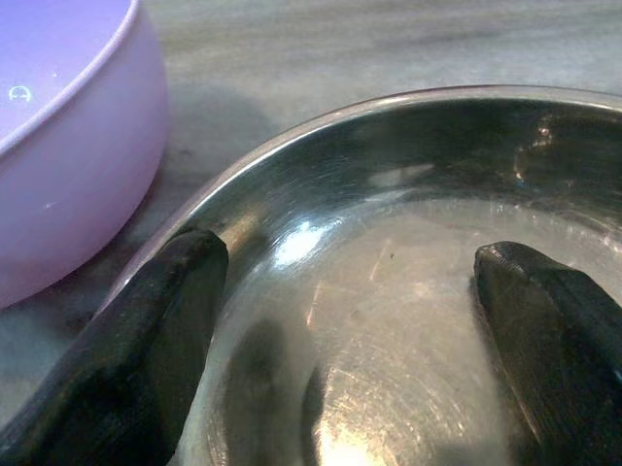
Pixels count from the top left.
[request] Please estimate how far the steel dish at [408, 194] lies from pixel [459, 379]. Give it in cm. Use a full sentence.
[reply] From the steel dish at [408, 194] to pixel [459, 379] it is 5.4 cm.
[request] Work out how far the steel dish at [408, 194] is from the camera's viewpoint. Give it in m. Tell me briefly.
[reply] The steel dish at [408, 194] sits 0.120 m from the camera.
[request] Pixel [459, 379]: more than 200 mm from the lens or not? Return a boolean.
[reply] False
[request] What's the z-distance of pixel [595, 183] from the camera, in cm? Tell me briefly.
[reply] Pixel [595, 183] sits 10.7 cm from the camera.
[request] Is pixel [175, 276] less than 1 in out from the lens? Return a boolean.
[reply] False
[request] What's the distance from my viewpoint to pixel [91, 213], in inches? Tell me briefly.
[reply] Looking through the camera, pixel [91, 213] is about 4.2 in away.
